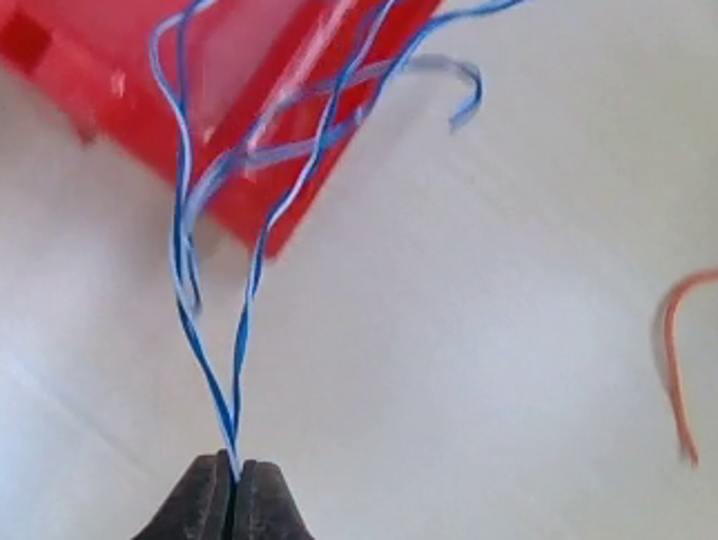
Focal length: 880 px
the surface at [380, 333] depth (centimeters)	22.3
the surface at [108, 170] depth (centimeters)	20.7
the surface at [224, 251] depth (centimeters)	21.4
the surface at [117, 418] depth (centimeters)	20.8
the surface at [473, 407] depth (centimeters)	22.9
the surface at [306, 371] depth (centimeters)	21.9
